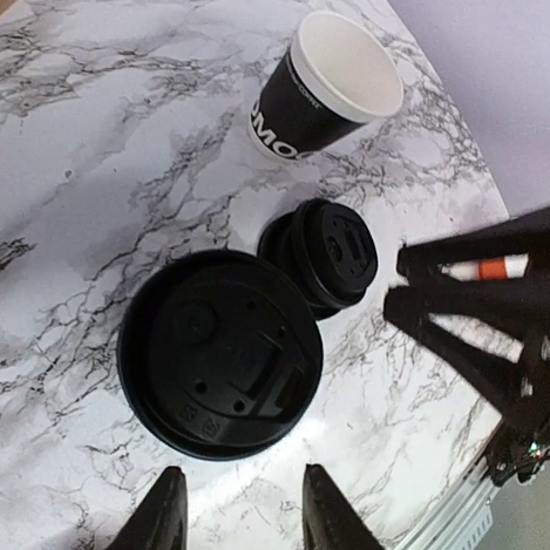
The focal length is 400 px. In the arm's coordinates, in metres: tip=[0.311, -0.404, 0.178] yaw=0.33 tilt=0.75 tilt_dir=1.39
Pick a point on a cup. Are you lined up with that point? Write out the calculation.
Cup: at (335, 81)
Going straight down, the gripper lands at: (186, 444)
Offset right in the image ≈ 0.091 m
Offset up in the image ≈ 0.194 m
Image right, in the arm's axes = (cos(yaw), sin(yaw)) = (cos(0.33), sin(0.33)) = (0.946, 0.324)
Image up, in the arm's axes = (-sin(yaw), cos(yaw)) = (-0.324, 0.946)
Move = offset right · image right + offset up · image up = 0.091 · (0.946, 0.324) + 0.194 · (-0.324, 0.946) = (0.023, 0.213) m
Target = tip + move = (0.311, -0.404) + (0.023, 0.213) = (0.334, -0.191) m
Length of the move = √(0.023² + 0.213²) = 0.214 m
Lined up (within 0.02 m)? 0.214 ≥ 0.02, so no
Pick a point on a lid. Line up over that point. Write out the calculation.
Lid: at (222, 344)
Going straight down, the gripper lands at: (186, 444)
Offset right in the image ≈ 0.013 m
Offset up in the image ≈ 0.039 m
Image right, in the arm's axes = (cos(yaw), sin(yaw)) = (cos(0.33), sin(0.33)) = (0.946, 0.324)
Image up, in the arm's axes = (-sin(yaw), cos(yaw)) = (-0.324, 0.946)
Move = offset right · image right + offset up · image up = 0.013 · (0.946, 0.324) + 0.039 · (-0.324, 0.946) = (0.000, 0.041) m
Target = tip + move = (0.311, -0.404) + (0.000, 0.041) = (0.311, -0.363) m
Length of the move = √(0.000² + 0.041²) = 0.041 m
Lined up already (within 0.02 m)? 0.041 ≥ 0.02, so no
